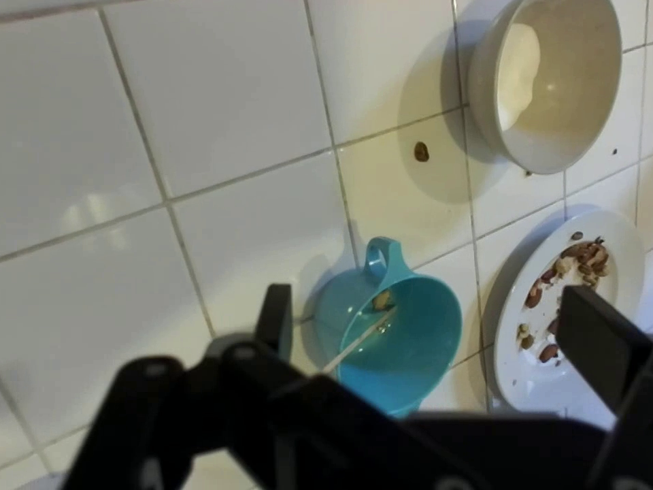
- So how far away from us is the light blue cup at (428, 327) in this picture?
- 35.5 cm
- Need the farther of the white bowl at (577, 102) and the surface at (377, 416) from the camera.
- the white bowl at (577, 102)
- Depth of the surface at (143, 148) from the viewer?
- 26.9 cm
- which is deeper the surface at (154, 254) or the surface at (322, 309)
- the surface at (322, 309)
- The surface at (452, 285) and the surface at (126, 142): which is further from the camera?
- the surface at (452, 285)
